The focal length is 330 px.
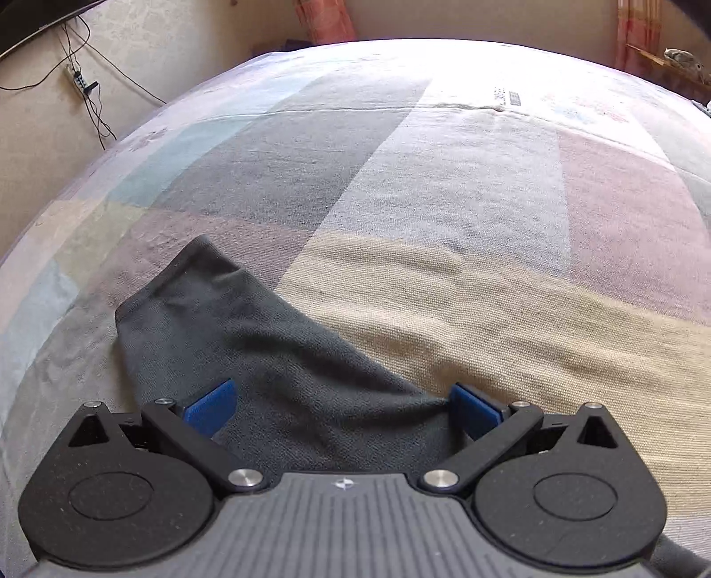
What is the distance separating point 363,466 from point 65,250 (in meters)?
0.489

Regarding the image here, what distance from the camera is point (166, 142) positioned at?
18.89 inches

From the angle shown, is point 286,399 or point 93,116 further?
point 93,116

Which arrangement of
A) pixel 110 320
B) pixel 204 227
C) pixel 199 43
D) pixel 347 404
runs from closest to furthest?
1. pixel 347 404
2. pixel 110 320
3. pixel 204 227
4. pixel 199 43

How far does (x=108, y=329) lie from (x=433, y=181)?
0.950 feet

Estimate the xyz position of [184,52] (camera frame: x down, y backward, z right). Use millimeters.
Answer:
(-1353, -1211, -862)

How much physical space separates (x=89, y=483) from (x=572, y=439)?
10.6 cm

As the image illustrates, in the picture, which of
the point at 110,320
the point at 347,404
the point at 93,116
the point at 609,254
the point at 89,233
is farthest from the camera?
the point at 93,116

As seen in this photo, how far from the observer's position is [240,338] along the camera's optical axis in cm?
17.9

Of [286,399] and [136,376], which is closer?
[286,399]

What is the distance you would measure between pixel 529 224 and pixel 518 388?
0.119 meters

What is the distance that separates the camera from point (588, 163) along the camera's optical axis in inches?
9.03

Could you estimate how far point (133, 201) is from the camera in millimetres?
358

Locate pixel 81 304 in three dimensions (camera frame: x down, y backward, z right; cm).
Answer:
(-0.3, -25.4, -26.5)

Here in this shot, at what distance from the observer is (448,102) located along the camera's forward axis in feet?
1.115

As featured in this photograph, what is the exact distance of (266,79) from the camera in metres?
0.625

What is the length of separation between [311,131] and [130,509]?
0.389 m

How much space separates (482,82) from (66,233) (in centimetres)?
69.4

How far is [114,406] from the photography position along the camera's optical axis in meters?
0.177

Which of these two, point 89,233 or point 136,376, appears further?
point 89,233

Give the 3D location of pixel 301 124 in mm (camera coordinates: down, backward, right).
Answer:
(-231, -371, -57)

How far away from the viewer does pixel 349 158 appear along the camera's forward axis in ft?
0.936

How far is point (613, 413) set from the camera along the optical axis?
0.385ft
